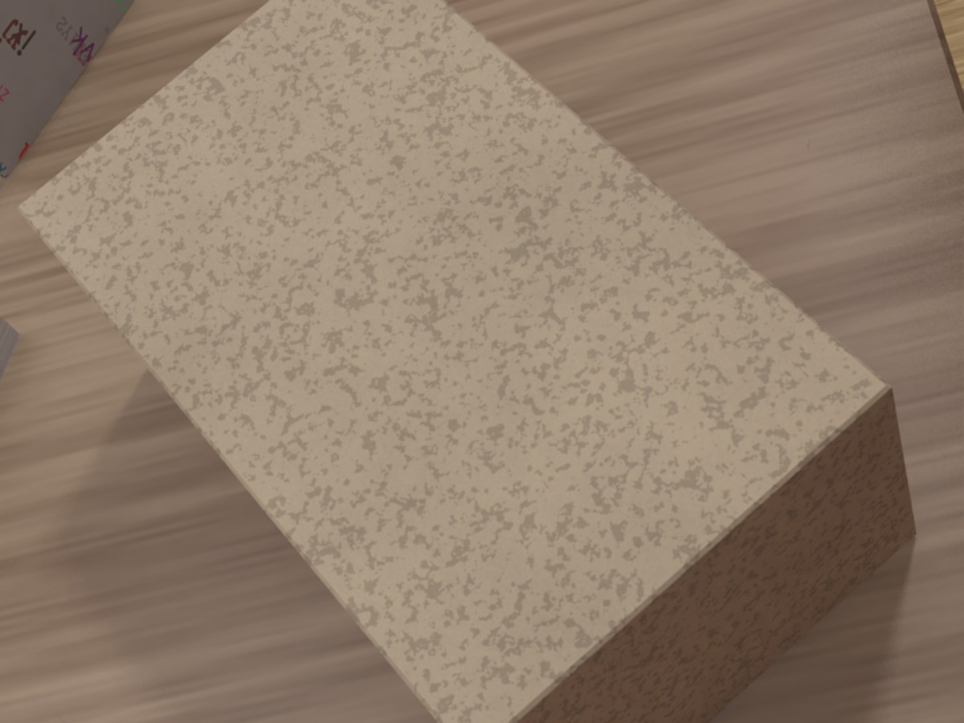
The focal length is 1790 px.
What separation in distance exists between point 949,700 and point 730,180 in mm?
147

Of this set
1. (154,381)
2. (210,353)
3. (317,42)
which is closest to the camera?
(210,353)

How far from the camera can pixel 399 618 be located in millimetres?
347

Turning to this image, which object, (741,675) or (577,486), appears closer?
(577,486)

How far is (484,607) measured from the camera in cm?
34.3

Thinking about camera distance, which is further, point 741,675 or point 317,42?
point 317,42

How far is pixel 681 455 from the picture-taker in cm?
34.7

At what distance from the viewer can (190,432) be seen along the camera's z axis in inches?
18.68

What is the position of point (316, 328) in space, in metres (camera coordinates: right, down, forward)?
(-0.035, -0.007, 0.383)

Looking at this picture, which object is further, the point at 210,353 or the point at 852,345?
the point at 852,345

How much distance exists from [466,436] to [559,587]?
0.128ft

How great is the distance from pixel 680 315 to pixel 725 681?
8.5 cm

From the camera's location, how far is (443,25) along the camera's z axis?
41.2cm

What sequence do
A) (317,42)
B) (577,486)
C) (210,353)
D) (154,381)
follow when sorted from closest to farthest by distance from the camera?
1. (577,486)
2. (210,353)
3. (317,42)
4. (154,381)

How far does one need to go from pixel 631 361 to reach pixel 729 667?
75mm

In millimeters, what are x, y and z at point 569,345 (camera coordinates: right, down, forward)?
(18, -3, 365)

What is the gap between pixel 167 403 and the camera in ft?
1.58

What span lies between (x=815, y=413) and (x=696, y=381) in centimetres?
2.5

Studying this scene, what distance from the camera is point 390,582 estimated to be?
1.152 feet

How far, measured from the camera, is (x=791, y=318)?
0.35 metres

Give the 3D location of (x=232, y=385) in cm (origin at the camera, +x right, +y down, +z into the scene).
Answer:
(-5.3, 0.5, 38.3)

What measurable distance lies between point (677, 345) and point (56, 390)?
207mm

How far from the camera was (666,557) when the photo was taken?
33.8 centimetres
